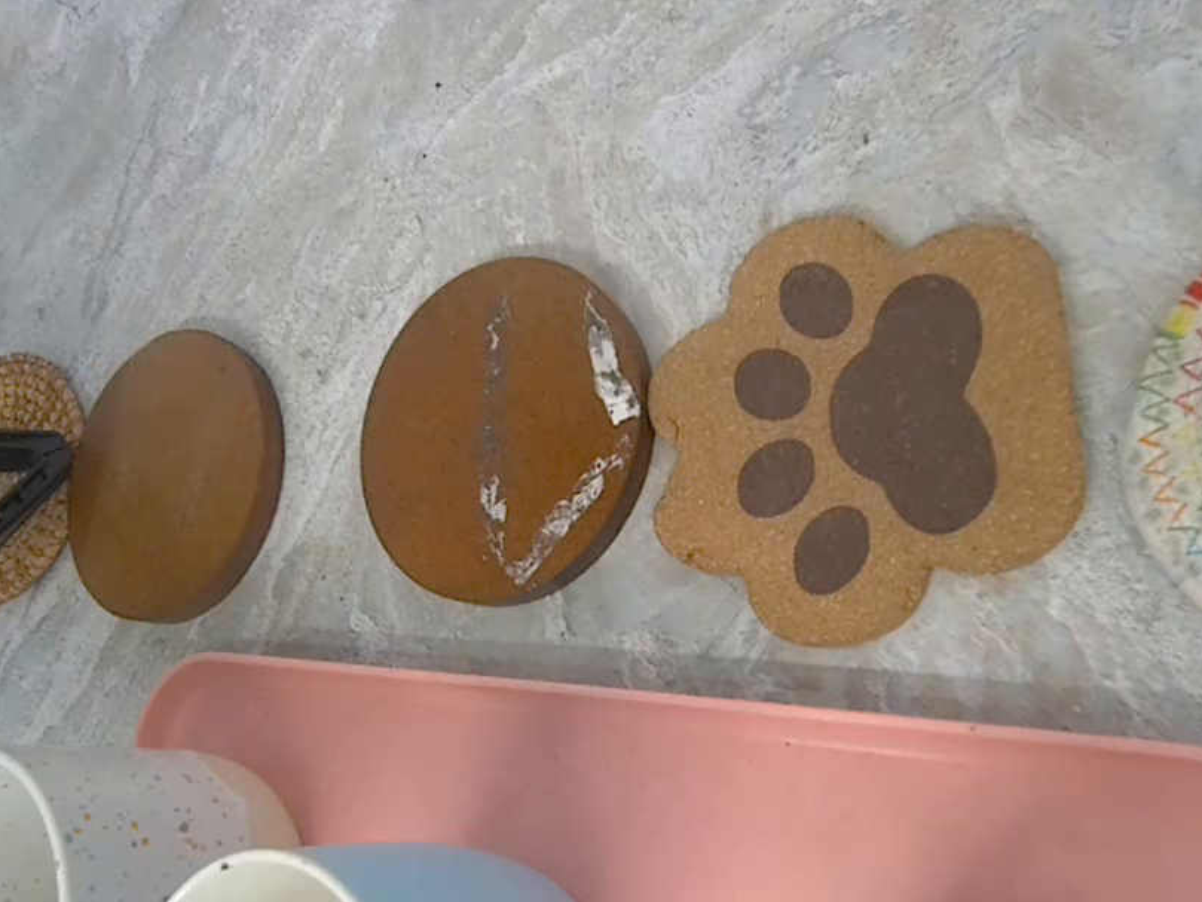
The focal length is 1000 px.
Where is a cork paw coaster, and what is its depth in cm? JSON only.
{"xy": [866, 416], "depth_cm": 28.7}
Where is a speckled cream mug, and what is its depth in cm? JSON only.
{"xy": [73, 870], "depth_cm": 26.0}
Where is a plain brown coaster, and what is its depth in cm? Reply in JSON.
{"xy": [183, 448], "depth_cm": 39.9}
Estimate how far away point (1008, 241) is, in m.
0.278
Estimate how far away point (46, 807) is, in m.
0.265
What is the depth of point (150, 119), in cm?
46.3
